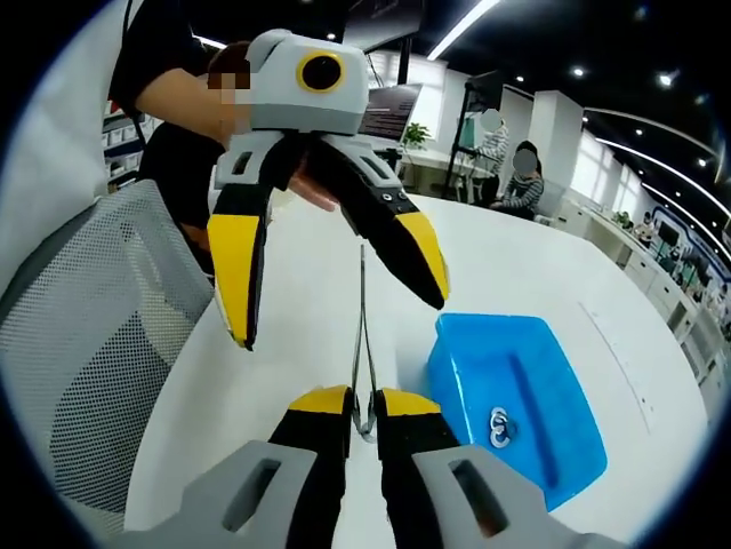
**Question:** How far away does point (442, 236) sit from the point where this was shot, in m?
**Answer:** 0.438 m.

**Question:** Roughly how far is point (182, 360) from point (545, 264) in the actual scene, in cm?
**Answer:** 61.2 cm.

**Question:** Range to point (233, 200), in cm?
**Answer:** 8.4 cm.

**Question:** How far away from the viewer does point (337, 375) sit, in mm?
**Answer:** 184 mm.

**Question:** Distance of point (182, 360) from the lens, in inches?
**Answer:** 6.4 in.

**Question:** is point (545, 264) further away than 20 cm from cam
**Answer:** Yes.

